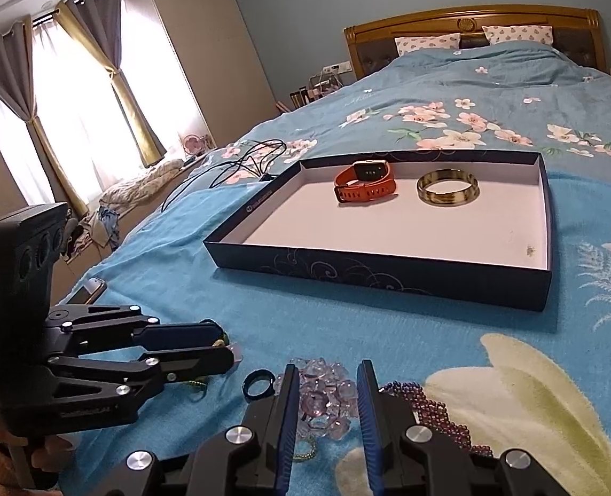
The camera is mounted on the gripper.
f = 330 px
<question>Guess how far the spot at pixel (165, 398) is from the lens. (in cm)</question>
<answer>20.4cm</answer>
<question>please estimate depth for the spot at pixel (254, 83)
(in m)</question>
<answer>2.703m</answer>
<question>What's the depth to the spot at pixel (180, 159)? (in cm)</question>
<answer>234.5cm</answer>
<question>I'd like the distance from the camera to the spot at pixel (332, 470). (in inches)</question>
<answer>5.1in</answer>
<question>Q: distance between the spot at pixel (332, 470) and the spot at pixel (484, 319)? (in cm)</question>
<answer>12.2cm</answer>
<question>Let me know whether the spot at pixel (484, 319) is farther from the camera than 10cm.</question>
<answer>Yes</answer>
